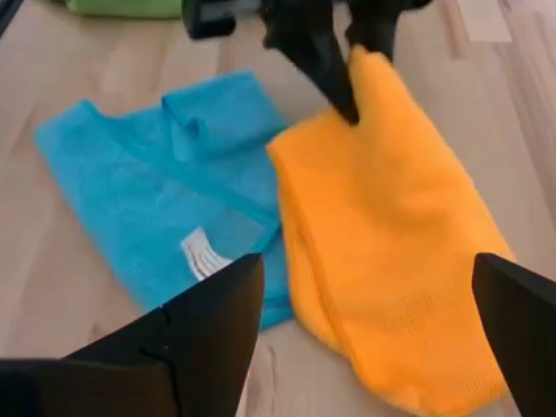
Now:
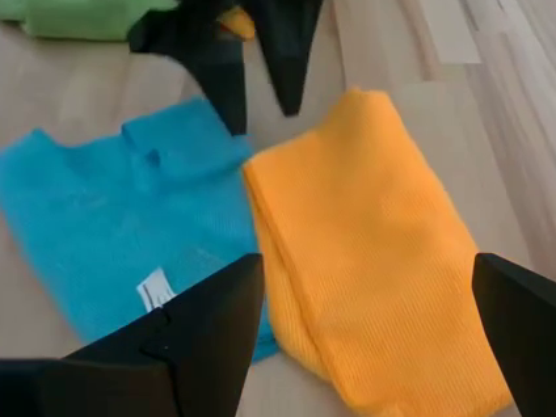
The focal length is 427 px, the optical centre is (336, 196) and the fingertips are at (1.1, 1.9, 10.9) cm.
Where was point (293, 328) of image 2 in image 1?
[312, 308]
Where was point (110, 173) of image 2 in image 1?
[151, 142]
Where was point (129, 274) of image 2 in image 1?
[172, 233]
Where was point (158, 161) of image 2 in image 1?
[196, 132]
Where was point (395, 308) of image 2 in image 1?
[412, 294]
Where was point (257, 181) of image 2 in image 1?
[280, 161]
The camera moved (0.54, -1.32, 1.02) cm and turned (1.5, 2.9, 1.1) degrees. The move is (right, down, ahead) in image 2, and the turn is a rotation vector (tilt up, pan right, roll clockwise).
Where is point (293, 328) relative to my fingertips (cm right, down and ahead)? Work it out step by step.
In image 1: (312, 308)
Lens distortion: small
With the camera's turn undone = (312, 308) rotated by (-1.5, -2.9, -1.1) degrees = (292, 321)
Shift in y = 321 - 328 = -7 px, too small to triangulate
Estimated depth ≈ 23.6 cm
Right of the camera = (x - centre x) × depth / focal length = (293 - 336) × 23.6 / 427 = -2.4 cm
Down from the camera = (y - centre y) × depth / focal length = (328 - 196) × 23.6 / 427 = 7.3 cm
From the fingertips = (right, down, depth) - fingertips = (-2.4, 7.3, 23.6) - (1.1, 1.9, 10.9) = (-3.5, 5.4, 12.7) cm
Would the fingertips close on that exact spot? no
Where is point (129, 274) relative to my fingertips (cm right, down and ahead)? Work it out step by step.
In image 1: (172, 233)
Lens distortion: small
With the camera's turn undone = (172, 233) rotated by (-1.5, -2.9, -1.1) degrees = (147, 249)
Shift in y = 249 - 274 = -25 px
Pixels from centre = 249 - 196 = 53 px
Depth = (focal length × move down - pixels from centre × move ahead) / shift = (427 × (-1.32) - 53 × 1.02) / (-25) = (-563.64 - 54.06) / (-25) = -617.7 / (-25) = 24.7 cm
Right of the camera = (x - centre x) × depth / focal length = (129 - 336) × 24.7 / 427 = -12.0 cm
Down from the camera = (y - centre y) × depth / focal length = (274 - 196) × 24.7 / 427 = 4.5 cm
From the fingertips = (right, down, depth) - fingertips = (-12.0, 4.5, 24.7) - (1.1, 1.9, 10.9) = (-13.1, 2.6, 13.8) cm
Would the fingertips close on that exact spot? no
